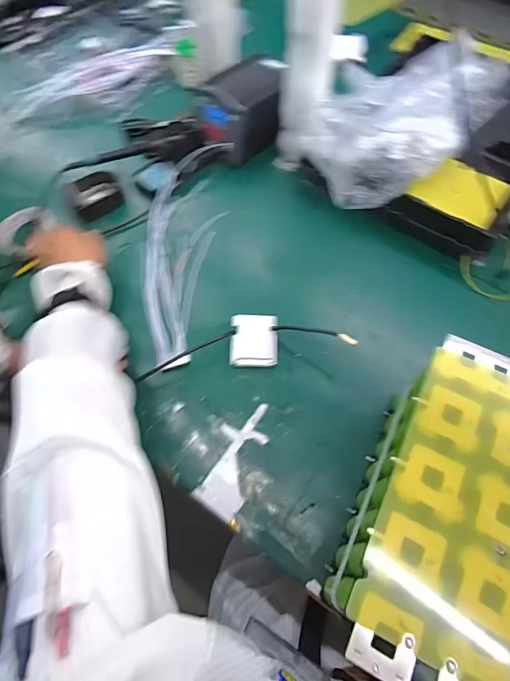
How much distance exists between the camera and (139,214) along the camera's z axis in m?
0.70

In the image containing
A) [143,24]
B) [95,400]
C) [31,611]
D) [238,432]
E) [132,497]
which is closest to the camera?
[31,611]

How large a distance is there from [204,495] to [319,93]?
0.62 m

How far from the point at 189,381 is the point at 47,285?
0.21 m

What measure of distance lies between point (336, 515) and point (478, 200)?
0.52 meters

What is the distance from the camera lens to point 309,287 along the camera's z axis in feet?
2.80

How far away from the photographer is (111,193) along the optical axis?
2.389 feet

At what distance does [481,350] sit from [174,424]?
0.38m

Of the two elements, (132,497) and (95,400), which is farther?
(95,400)

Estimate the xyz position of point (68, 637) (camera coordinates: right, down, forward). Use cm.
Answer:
(-10.4, 16.5, 22.6)

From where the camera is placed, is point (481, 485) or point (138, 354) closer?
point (481, 485)

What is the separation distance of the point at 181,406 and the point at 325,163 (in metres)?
0.41

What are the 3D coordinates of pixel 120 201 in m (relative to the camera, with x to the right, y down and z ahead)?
(-0.244, -0.252, 0.738)

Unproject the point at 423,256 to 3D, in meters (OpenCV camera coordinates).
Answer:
(0.290, -0.145, 0.699)

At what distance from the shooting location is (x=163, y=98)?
0.82 m

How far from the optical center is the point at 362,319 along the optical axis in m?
0.81

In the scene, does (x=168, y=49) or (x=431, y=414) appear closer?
(x=431, y=414)

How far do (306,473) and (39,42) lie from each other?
1.10 m

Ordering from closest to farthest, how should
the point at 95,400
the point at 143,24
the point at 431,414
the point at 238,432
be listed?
the point at 95,400, the point at 431,414, the point at 238,432, the point at 143,24

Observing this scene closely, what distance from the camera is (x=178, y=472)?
0.51 m

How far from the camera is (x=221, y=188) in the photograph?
2.487 feet

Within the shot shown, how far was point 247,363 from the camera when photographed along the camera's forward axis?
1.875 feet

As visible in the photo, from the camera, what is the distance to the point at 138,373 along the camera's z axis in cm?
56.4
